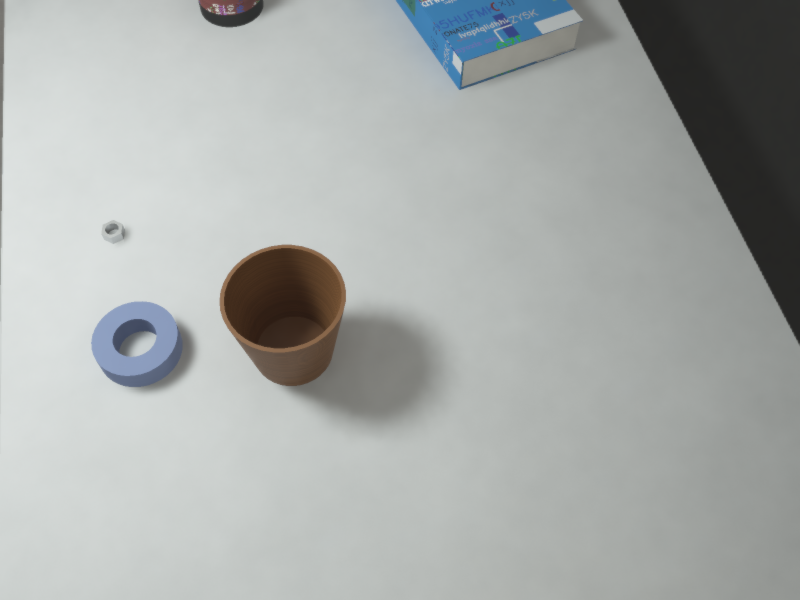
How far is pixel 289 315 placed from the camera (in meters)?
0.66

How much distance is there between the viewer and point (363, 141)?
76.4 centimetres

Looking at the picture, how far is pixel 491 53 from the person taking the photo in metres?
0.78

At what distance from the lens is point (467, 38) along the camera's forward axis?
0.78 m

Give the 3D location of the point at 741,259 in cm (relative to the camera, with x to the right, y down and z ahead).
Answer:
(27.9, -3.3, 70.4)

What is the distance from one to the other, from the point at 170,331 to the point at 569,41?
1.514 feet

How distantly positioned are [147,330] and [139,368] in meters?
0.04

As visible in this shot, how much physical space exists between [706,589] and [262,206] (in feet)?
1.46

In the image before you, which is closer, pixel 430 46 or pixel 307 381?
pixel 307 381

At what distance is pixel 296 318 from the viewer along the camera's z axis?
665mm

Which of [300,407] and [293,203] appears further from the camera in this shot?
[293,203]

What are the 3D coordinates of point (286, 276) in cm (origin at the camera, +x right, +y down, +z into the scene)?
(-8.3, -1.7, 63.1)

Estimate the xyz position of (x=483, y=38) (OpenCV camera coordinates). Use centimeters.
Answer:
(7.6, -23.8, 78.4)

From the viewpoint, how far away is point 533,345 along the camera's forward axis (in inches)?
25.99

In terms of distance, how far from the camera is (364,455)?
0.61 metres

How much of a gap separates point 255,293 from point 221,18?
339mm

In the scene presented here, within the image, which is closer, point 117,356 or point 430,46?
point 117,356

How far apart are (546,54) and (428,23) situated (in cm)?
11.6

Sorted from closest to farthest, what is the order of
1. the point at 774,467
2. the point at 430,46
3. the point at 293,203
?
the point at 774,467, the point at 293,203, the point at 430,46

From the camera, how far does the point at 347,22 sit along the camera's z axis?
0.84m

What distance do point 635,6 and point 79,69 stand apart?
69.1 centimetres

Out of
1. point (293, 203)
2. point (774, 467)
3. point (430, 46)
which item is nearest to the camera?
point (774, 467)

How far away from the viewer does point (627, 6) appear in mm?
1127
